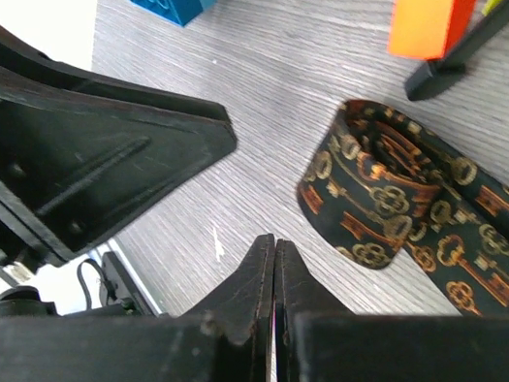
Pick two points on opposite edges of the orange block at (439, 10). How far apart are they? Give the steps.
Actual size ≈ 2.7 cm
Opposite edges: (394, 3), (470, 15)
Apparent size = sqrt((470 - 394)^2 + (15 - 3)^2) = 77 px
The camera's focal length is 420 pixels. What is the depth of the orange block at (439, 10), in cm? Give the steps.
Depth = focal length * actual size / apparent size = 420 * 2.7 / 77 = 14.7 cm
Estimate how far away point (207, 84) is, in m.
0.292
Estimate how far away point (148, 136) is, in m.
0.164
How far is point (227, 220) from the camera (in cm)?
28.5
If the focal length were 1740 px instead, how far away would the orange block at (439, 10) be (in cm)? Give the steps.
Depth = focal length * actual size / apparent size = 1740 * 2.7 / 77 = 61.0 cm
